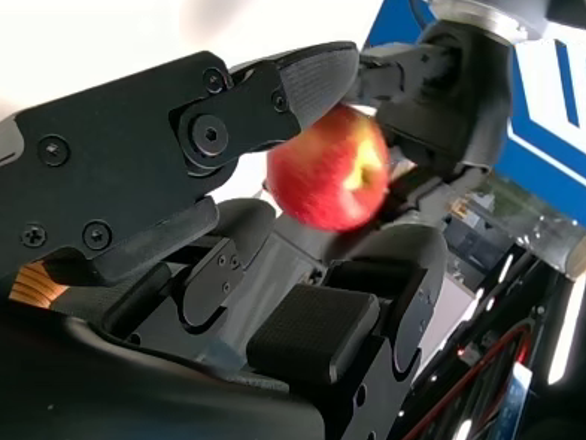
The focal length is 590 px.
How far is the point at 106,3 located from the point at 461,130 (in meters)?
0.196

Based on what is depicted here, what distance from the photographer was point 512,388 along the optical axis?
3.768m

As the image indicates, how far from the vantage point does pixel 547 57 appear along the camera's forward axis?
1001 millimetres

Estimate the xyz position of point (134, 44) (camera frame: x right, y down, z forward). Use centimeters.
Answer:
(-8.2, -9.2, 31.5)

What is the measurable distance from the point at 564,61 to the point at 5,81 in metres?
0.964

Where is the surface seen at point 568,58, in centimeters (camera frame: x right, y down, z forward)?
(47.0, -27.5, 98.3)

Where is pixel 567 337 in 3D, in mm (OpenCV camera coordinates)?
(1884, 810, 3905)

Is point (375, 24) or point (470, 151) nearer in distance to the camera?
point (470, 151)

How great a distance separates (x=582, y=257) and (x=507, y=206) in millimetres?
210

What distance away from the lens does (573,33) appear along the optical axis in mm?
958

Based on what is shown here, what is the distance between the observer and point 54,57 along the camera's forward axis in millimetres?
273

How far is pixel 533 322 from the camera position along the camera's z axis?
4.395 meters

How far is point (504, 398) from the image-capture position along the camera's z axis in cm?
377.1

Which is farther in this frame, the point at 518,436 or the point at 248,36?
the point at 518,436

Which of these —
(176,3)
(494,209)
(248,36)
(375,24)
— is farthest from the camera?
(494,209)

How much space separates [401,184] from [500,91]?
77 millimetres

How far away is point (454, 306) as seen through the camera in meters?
1.544

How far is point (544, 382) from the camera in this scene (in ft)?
12.237

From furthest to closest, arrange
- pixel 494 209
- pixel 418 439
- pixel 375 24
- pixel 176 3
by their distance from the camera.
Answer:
pixel 418 439 > pixel 494 209 > pixel 375 24 > pixel 176 3

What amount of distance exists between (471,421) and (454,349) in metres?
0.703

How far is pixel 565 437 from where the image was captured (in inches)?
128.98

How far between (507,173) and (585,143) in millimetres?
154

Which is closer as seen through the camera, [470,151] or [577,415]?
[470,151]
